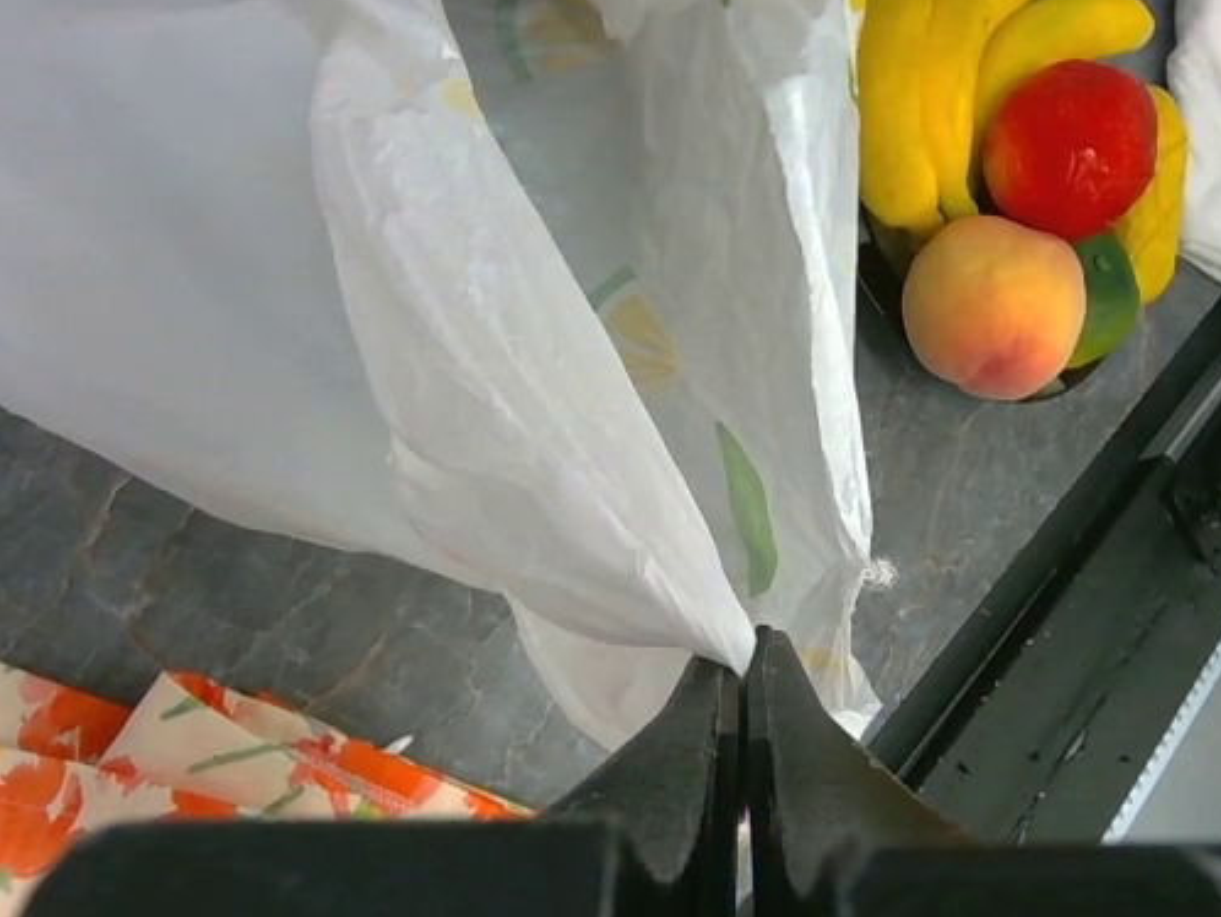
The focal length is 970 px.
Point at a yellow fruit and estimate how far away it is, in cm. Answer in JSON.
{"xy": [1148, 229], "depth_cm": 49.7}
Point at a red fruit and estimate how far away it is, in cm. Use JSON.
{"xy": [1072, 138], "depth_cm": 40.3}
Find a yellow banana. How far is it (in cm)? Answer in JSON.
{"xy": [898, 172], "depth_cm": 40.5}
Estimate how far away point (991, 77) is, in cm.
42.2
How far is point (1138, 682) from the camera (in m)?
0.550
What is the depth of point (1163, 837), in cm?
55.1
